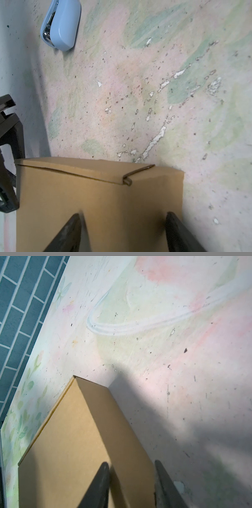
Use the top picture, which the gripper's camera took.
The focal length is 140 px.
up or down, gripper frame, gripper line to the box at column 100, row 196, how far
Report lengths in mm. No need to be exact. up: 22
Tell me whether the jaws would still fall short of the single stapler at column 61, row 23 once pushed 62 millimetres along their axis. Yes
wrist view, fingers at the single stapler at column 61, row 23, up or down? up
